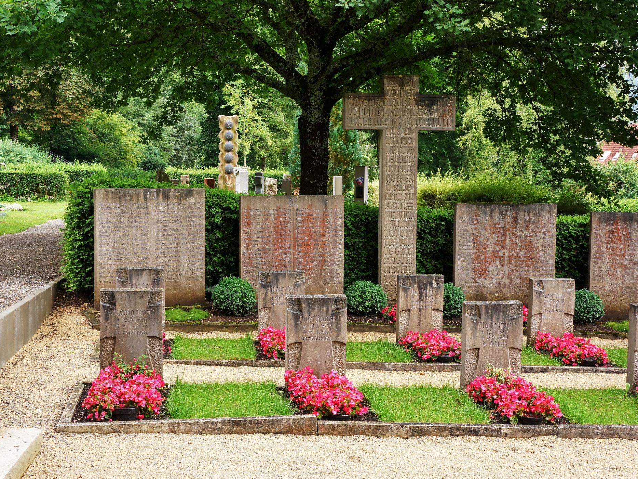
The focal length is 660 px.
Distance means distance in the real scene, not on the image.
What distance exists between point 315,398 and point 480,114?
810 inches

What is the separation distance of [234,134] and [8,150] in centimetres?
1834

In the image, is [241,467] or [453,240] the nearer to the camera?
[241,467]

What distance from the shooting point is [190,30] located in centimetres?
1273

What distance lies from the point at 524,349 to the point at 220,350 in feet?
14.9

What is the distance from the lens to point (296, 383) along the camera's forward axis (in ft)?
22.9

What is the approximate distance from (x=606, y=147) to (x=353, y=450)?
5732cm

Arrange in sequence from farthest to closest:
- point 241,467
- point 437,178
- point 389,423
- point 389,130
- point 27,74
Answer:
1. point 27,74
2. point 437,178
3. point 389,130
4. point 389,423
5. point 241,467

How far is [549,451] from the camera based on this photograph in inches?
241

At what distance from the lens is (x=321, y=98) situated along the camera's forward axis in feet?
42.7

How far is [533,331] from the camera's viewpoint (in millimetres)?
10132

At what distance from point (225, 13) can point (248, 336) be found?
5.72 meters

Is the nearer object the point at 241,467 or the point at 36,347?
the point at 241,467

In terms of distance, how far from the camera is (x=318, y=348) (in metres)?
7.45

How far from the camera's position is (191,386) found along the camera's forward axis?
24.0 ft

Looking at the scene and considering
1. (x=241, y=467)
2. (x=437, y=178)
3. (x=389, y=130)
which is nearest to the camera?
(x=241, y=467)

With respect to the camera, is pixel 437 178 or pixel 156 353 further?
pixel 437 178

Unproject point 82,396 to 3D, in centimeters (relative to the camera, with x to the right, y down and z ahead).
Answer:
(-246, 163, 692)

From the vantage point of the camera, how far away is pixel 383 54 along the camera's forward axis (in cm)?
1321

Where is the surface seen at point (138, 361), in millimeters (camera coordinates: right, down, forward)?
(-1951, 1318, 7174)

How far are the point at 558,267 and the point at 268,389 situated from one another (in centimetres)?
800

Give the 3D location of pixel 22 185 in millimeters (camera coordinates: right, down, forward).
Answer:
(-13553, -2475, 30392)

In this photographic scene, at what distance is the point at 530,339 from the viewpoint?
1019cm
